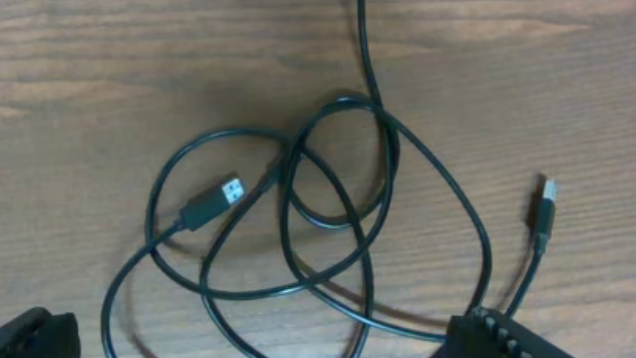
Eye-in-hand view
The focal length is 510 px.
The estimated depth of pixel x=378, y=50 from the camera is 13.2 in.
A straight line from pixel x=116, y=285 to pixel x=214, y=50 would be 6.2 in long.
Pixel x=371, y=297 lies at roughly 11.7 in from the camera.
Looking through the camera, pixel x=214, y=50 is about 12.8 in away.
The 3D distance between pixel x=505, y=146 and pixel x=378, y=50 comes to 3.9 in.
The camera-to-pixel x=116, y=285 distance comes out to 10.5 in.
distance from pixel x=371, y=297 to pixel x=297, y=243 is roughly 2.0 in
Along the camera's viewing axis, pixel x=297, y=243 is 11.9 in out.
